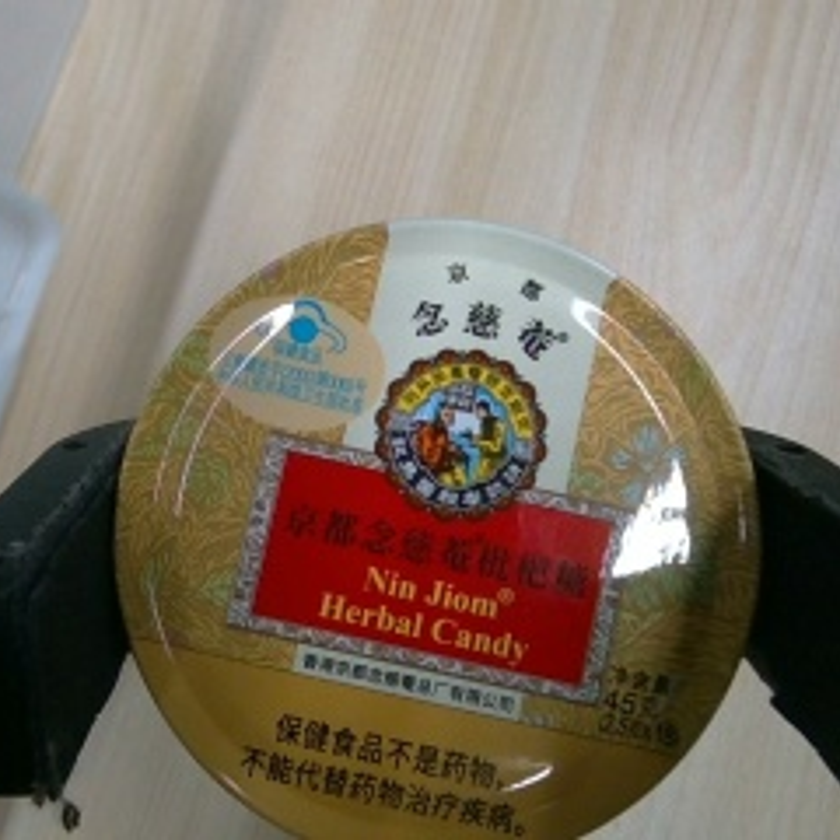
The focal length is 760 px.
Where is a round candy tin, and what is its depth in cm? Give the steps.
Pixel: (439, 512)
Edges: (120, 528), (754, 528)
Size in pixels = 754 - 120 = 634 px
True size ~ 6.7 cm
Distance = focal length * true size / size in pixels = 760 * 6.7 / 634 = 8.0 cm
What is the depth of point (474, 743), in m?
0.08
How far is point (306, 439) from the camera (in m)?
0.08
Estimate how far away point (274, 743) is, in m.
0.08
